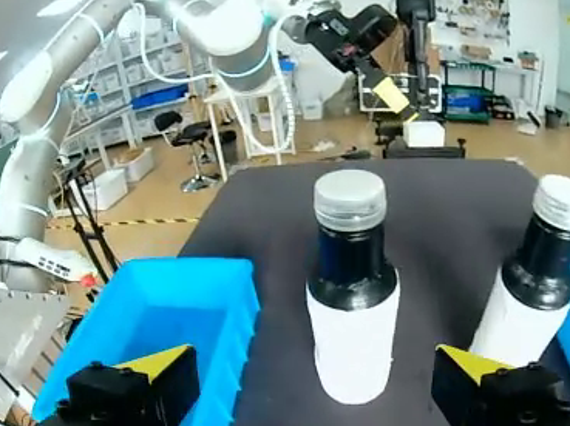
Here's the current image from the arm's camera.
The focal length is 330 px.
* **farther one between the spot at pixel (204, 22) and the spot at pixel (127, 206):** The spot at pixel (127, 206)
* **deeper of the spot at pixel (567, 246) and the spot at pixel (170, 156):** The spot at pixel (170, 156)
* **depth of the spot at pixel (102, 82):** 13.3ft
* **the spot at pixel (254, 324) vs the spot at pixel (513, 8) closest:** The spot at pixel (254, 324)
